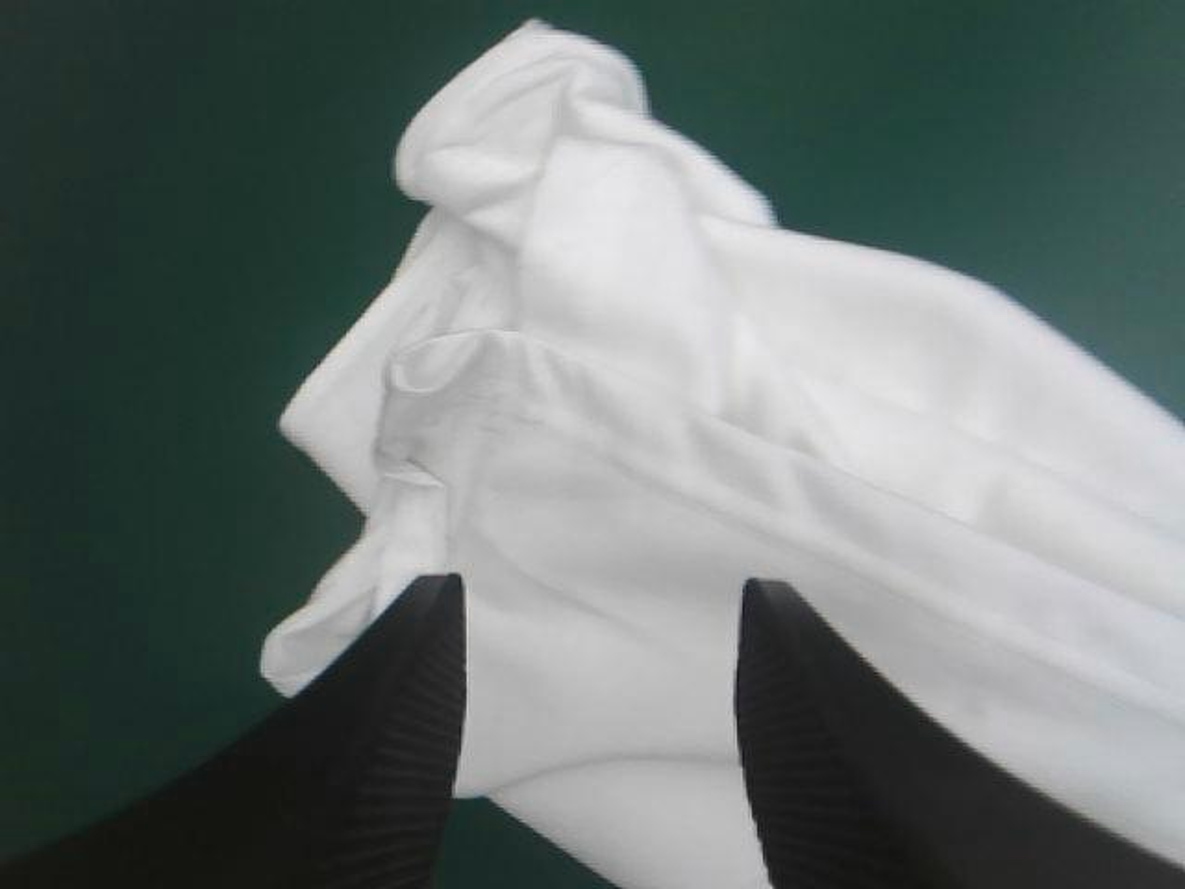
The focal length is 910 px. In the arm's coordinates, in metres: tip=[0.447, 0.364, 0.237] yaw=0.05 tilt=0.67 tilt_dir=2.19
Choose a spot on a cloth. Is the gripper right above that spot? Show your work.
Cloth: pixel (619, 397)
Going straight down, the gripper lands at: (791, 612)
Gap right in the image ≈ -0.044 m
Gap up in the image ≈ 0.058 m
Image right, in the arm's axes = (cos(yaw), sin(yaw)) = (cos(0.05), sin(0.05)) = (0.999, 0.050)
Image up, in the arm's axes = (-sin(yaw), cos(yaw)) = (-0.050, 0.999)
Move = gap right × image right + gap up × image up = -0.044 × (0.999, 0.050) + 0.058 × (-0.050, 0.999) = (-0.047, 0.056) m
Goal = tip + move = (0.447, 0.364) + (-0.047, 0.056) = (0.400, 0.420) m
Distance to move = √((-0.047)² + 0.056²) = 0.073 m
Lined up (within 0.02 m)? 0.073 ≥ 0.02, so no
